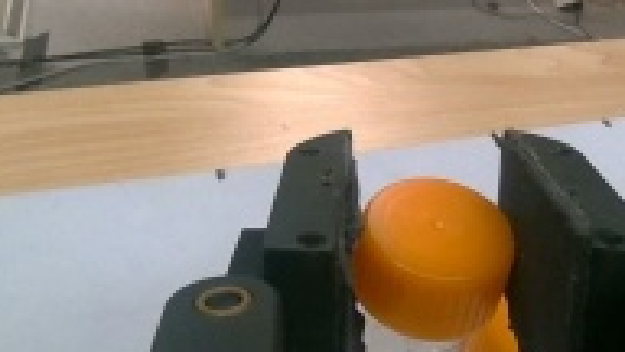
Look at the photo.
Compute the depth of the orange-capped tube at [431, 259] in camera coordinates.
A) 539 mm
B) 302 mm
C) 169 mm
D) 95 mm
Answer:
D
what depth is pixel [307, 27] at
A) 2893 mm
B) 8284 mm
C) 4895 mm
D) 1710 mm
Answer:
D
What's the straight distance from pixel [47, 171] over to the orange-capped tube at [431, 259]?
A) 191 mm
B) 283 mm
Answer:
B
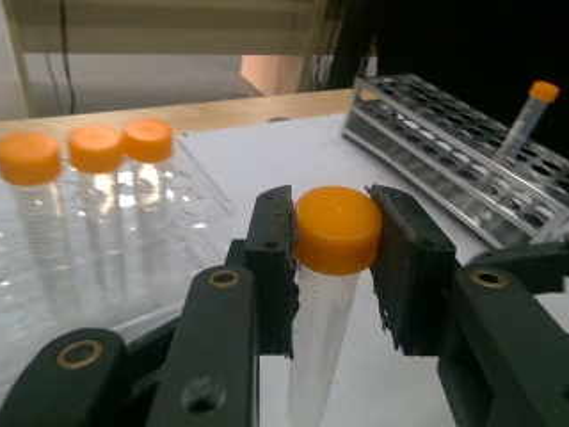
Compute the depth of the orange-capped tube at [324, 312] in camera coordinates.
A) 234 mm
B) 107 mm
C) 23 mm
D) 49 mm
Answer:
B
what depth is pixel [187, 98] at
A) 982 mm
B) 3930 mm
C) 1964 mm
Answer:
C
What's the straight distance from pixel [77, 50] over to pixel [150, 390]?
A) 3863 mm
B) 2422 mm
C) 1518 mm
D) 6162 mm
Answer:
C
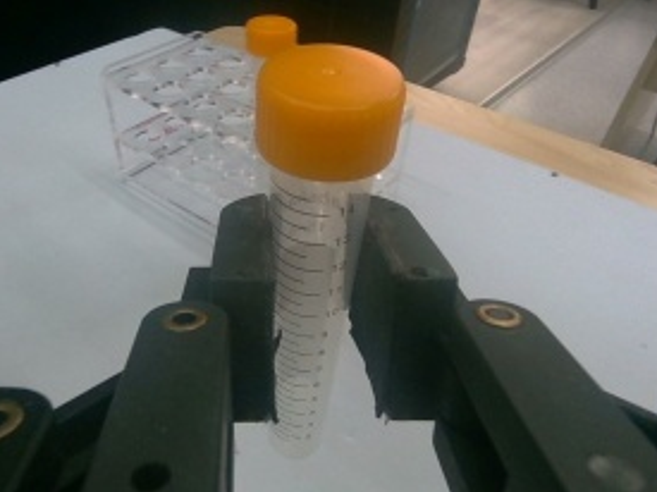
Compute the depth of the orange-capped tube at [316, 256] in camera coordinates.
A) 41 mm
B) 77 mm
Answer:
B
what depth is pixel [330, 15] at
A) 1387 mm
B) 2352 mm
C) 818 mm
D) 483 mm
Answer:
A
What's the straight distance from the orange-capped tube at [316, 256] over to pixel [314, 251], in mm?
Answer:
1 mm
